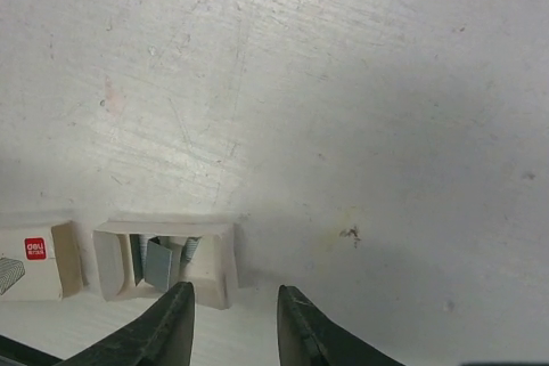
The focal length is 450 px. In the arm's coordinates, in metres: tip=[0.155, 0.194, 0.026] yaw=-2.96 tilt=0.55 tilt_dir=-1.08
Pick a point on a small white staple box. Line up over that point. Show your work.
Small white staple box: pixel (7, 263)
Going straight down, the gripper lands at: (248, 261)
Offset right in the picture ≈ -0.093 m
Offset up in the picture ≈ -0.001 m
Picture right, in the arm's axes = (cos(yaw), sin(yaw)) = (cos(-2.96), sin(-2.96)) = (-0.984, -0.181)
Picture up, in the arm's axes = (-sin(yaw), cos(yaw)) = (0.181, -0.984)
Move = offset right · picture right + offset up · picture up = -0.093 · (-0.984, -0.181) + (-0.001) · (0.181, -0.984) = (0.091, 0.018) m
Target = tip + move = (0.155, 0.194) + (0.091, 0.018) = (0.246, 0.212) m
Length of the move = √(0.091² + 0.018²) = 0.093 m
Lined up already (within 0.02 m)? 0.093 ≥ 0.02, so no
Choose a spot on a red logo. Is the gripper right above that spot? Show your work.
Red logo: pixel (34, 244)
Going straight down, the gripper lands at: (248, 261)
Offset right in the picture ≈ -0.080 m
Offset up in the picture ≈ 0.008 m
Picture right, in the arm's axes = (cos(yaw), sin(yaw)) = (cos(-2.96), sin(-2.96)) = (-0.984, -0.181)
Picture up, in the arm's axes = (-sin(yaw), cos(yaw)) = (0.181, -0.984)
Move = offset right · picture right + offset up · picture up = -0.080 · (-0.984, -0.181) + 0.008 · (0.181, -0.984) = (0.080, 0.007) m
Target = tip + move = (0.155, 0.194) + (0.080, 0.007) = (0.235, 0.201) m
Length of the move = √(0.080² + 0.007²) = 0.080 m
Lined up (within 0.02 m)? 0.080 ≥ 0.02, so no
